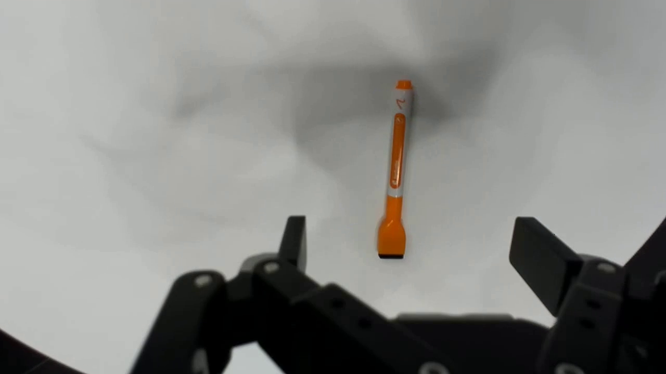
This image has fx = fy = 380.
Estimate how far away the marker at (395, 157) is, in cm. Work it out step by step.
Actual size ≈ 12.5 cm
Edge pixels: (390, 257), (399, 80)
Size in the image = sqrt((399 - 390)^2 + (257 - 80)^2) = 177 px
Depth = focal length * actual size / size in the image = 380 * 12.5 / 177 = 26.8 cm
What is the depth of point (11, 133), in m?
0.258
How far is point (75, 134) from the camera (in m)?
0.259
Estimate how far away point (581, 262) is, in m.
0.123
